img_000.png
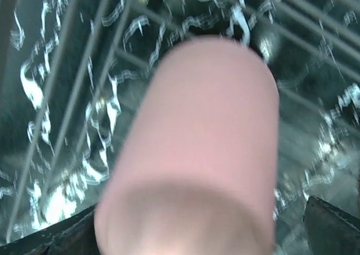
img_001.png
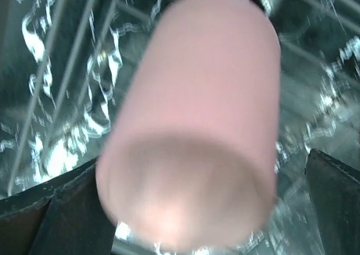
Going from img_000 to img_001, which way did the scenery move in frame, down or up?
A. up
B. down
A
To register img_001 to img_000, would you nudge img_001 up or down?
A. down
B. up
A
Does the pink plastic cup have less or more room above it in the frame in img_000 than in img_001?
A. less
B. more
B
